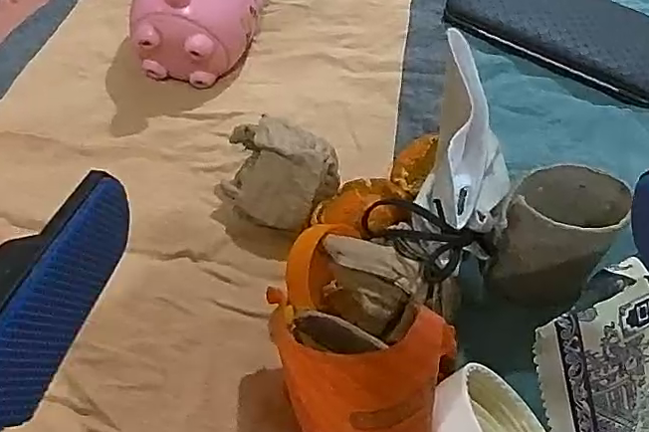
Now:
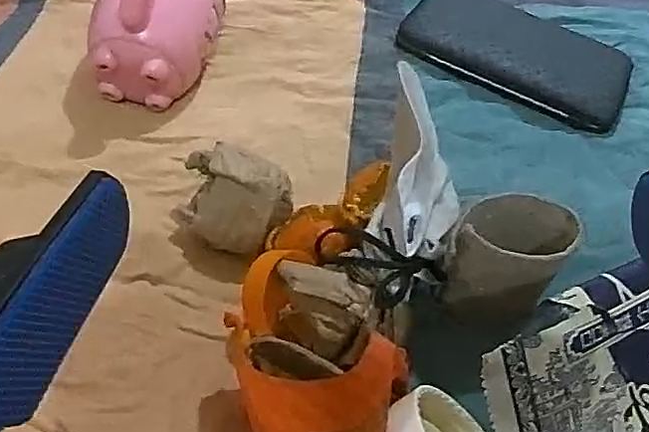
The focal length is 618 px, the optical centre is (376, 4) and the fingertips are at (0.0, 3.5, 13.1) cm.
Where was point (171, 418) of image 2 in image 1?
[206, 398]
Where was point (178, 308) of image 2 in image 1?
[218, 284]
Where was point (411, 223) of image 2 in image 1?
[461, 194]
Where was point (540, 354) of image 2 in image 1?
[595, 328]
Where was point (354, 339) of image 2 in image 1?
[401, 315]
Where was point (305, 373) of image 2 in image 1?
[349, 348]
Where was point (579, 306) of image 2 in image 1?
[636, 277]
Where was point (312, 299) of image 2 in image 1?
[358, 273]
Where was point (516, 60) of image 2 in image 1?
[564, 34]
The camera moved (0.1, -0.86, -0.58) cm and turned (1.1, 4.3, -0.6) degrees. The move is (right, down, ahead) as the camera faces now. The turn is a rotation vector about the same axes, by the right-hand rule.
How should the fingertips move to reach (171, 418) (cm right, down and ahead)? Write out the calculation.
Match in image 1: (206, 398)
Lens distortion: too large to triangulate
Estimated depth ~ 17.7 cm
Right of the camera ~ -7.4 cm
Down from the camera ~ 15.0 cm
Offset = (right, down, depth) - fingertips = (-7.4, 15.0, 17.7) - (0.0, 3.5, 13.1) = (-7.4, 11.5, 4.6) cm
Would closing now pinch that exact spot? no
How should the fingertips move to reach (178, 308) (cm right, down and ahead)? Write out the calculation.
Match in image 1: (218, 284)
Lens distortion: too large to triangulate
Estimated depth ~ 22.3 cm
Right of the camera ~ -8.2 cm
Down from the camera ~ 12.5 cm
Offset = (right, down, depth) - fingertips = (-8.2, 12.5, 22.3) - (0.0, 3.5, 13.1) = (-8.2, 9.0, 9.2) cm
Would closing now pinch that exact spot? no
